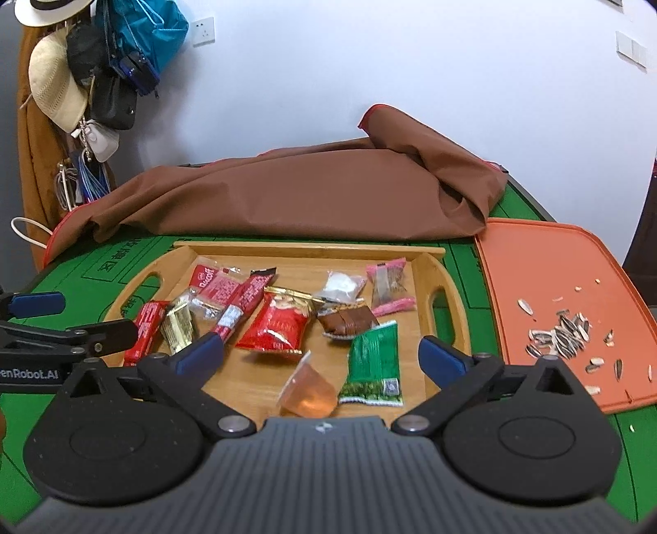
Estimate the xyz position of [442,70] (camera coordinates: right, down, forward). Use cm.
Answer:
(34.9, -56.3, 72.5)

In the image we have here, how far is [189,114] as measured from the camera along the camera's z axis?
3.038 ft

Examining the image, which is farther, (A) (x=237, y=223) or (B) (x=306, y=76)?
(B) (x=306, y=76)

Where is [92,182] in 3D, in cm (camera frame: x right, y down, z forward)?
(-72.8, -24.9, 73.5)

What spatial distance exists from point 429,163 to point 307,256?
31.8cm

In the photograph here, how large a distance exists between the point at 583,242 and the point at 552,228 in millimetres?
68

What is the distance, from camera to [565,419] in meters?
0.047

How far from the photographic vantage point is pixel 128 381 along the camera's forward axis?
0.245 feet

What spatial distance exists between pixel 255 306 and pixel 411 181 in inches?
13.28

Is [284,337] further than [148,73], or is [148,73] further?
[148,73]

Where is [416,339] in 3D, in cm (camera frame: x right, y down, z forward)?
(8.8, 7.4, 27.8)

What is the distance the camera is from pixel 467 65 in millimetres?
698

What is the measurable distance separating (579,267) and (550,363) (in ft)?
1.353

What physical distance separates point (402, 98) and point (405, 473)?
947mm

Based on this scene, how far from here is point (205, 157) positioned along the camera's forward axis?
1.015m

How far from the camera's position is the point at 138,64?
592 mm

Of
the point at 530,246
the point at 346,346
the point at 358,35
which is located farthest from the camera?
the point at 358,35

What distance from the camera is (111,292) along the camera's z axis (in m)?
0.381

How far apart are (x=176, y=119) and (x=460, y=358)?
117.1 cm

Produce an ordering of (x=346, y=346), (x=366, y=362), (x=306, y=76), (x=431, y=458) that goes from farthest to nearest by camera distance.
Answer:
(x=306, y=76) → (x=346, y=346) → (x=366, y=362) → (x=431, y=458)

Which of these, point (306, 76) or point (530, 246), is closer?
point (530, 246)

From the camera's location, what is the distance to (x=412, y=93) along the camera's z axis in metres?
0.786

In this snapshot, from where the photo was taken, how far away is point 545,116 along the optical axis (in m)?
0.709
